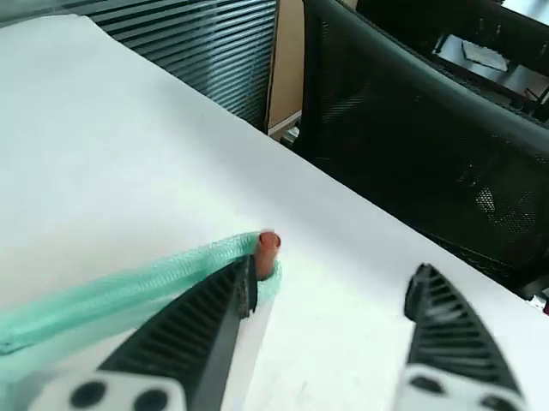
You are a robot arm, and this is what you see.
How much is the distance from the spot at [28, 190] to the spot at [396, 274] (cm)?
38.4

what depth is the spot at [3, 271] at
Measure in cm.
32.7

Which has more distance from the camera: the spot at [127, 55] or the spot at [205, 301]?
spot at [127, 55]

Distance between the spot at [32, 23] and the spot at [3, 271] please
Measure in cm.
42.3

Depth-wise, how much farther is the spot at [32, 23] than the spot at [396, 274] (cm)?
14.8

